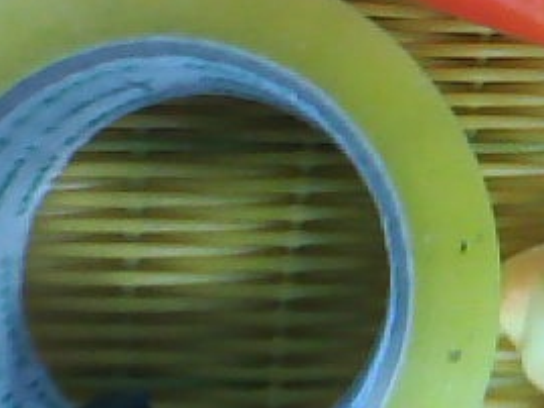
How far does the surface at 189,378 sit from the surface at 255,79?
0.071 m
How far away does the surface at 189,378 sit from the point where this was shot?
0.215 m
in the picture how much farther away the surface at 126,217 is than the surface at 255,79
0.041 m
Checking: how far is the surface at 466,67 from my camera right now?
0.213 m
